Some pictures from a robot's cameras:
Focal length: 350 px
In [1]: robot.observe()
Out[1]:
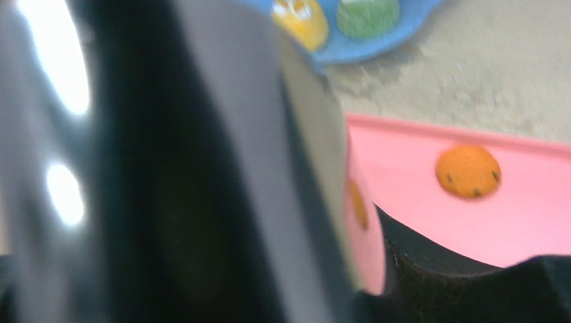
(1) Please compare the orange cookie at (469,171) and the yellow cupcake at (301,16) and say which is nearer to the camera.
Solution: orange cookie
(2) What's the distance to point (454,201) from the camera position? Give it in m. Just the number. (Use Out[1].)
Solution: 0.245
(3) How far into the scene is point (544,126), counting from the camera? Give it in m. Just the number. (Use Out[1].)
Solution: 0.250
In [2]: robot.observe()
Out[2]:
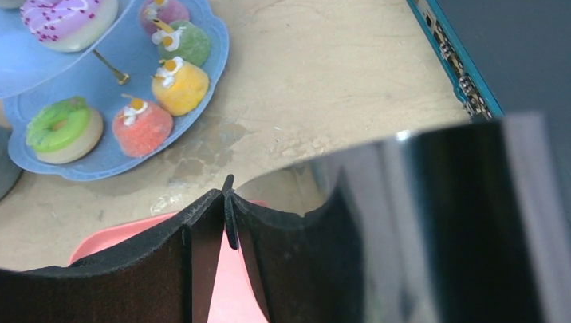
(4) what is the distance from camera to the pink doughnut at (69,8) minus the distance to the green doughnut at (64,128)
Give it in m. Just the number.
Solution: -0.088
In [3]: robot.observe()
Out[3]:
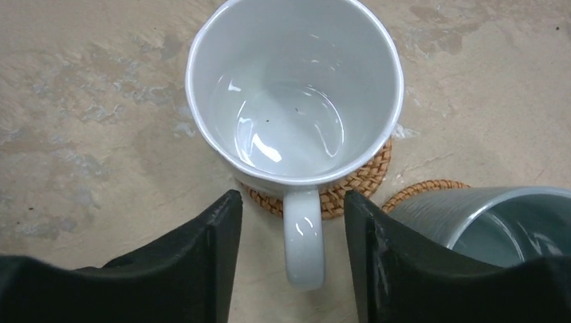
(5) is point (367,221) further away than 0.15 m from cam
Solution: No
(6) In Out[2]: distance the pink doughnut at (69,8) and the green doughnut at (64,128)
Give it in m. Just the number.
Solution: 0.130
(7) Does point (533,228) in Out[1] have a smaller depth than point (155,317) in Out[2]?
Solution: No
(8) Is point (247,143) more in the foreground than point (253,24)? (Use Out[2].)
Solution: Yes
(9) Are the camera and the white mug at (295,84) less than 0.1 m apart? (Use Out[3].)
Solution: No
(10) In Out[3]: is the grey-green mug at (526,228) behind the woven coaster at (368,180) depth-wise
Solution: No
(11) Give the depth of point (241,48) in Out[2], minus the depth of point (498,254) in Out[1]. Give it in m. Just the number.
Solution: 0.152
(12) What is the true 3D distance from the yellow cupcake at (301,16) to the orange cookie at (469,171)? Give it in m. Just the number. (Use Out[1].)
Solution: 0.181
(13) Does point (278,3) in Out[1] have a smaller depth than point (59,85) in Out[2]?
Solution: Yes
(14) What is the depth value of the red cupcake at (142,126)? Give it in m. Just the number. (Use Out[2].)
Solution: 0.316
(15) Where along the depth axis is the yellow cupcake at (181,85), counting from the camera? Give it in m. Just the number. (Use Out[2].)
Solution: 0.328
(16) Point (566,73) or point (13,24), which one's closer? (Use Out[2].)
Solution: point (566,73)
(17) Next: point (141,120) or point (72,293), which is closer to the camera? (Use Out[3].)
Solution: point (72,293)
